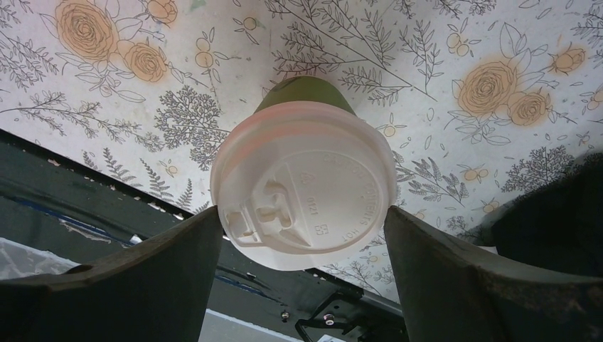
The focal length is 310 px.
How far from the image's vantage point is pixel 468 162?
266mm

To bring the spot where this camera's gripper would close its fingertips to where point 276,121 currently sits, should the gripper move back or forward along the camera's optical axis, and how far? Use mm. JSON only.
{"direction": "back", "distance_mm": 26}

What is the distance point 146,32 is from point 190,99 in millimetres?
52

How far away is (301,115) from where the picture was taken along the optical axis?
0.404 ft

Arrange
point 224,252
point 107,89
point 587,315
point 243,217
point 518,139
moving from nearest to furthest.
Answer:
point 587,315, point 243,217, point 107,89, point 518,139, point 224,252

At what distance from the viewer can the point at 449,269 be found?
0.270ft

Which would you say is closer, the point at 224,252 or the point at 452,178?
the point at 452,178

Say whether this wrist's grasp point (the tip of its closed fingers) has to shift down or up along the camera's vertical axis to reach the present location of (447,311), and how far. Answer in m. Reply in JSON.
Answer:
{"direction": "down", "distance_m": 0.019}

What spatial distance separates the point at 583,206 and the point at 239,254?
310 millimetres

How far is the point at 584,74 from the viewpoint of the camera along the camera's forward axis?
22.5cm

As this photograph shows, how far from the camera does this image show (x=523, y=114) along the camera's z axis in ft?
0.79

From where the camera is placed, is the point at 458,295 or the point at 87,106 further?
the point at 87,106

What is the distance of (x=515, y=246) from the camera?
10.49 inches

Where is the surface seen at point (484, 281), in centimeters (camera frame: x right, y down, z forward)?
(3.9, 2.3, 6.6)

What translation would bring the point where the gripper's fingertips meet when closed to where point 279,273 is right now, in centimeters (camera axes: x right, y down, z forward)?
(-2.7, 9.2, 19.2)

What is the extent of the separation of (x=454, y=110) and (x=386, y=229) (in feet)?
0.47

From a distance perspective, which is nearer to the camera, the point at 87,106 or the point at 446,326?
the point at 446,326

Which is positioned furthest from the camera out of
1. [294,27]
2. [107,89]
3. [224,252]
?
[224,252]

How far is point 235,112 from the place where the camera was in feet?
0.79

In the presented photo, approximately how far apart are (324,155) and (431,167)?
17.7 centimetres

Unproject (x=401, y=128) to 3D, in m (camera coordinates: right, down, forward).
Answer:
(0.079, -0.037, 0.249)

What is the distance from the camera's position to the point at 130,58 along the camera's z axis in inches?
8.64

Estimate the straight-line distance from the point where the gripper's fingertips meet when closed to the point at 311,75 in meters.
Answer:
0.12

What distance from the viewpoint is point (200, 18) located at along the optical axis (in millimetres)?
205

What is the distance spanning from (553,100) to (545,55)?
0.04 metres

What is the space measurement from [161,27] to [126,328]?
20.2 centimetres

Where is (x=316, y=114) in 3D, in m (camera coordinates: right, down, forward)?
(0.005, -0.024, 0.124)
